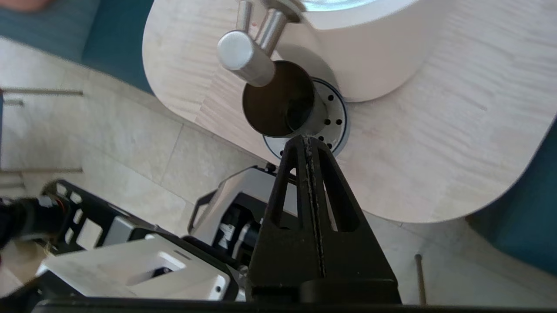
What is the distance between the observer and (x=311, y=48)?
26.3 cm

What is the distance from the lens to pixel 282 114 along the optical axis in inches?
11.37

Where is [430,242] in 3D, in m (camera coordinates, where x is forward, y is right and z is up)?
(1.006, 0.546, -0.305)

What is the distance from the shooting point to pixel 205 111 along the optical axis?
0.485 metres

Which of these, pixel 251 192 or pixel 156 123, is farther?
pixel 156 123

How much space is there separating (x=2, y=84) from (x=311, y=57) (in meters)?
2.701

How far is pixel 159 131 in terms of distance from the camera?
1484 mm

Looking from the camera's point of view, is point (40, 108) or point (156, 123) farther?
point (40, 108)

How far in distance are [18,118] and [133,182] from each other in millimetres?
1161

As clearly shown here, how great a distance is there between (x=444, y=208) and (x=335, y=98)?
0.670 feet

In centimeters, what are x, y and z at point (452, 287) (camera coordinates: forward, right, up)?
(97.5, 61.2, -45.5)

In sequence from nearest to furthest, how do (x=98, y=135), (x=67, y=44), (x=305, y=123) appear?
(x=305, y=123), (x=67, y=44), (x=98, y=135)

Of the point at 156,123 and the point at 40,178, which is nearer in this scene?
the point at 156,123

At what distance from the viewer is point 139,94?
153.9 centimetres

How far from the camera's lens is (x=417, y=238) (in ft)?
3.348

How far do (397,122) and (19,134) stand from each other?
250.1 centimetres

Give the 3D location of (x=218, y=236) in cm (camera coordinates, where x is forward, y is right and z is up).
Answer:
(108.7, -23.8, -30.2)

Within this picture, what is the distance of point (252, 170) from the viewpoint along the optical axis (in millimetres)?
1020

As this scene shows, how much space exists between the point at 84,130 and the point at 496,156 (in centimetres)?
200.2

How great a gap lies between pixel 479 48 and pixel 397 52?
197 mm

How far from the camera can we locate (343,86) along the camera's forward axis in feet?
1.078

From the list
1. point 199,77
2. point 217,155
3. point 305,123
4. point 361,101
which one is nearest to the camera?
point 305,123

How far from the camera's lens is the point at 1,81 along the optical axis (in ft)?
6.609
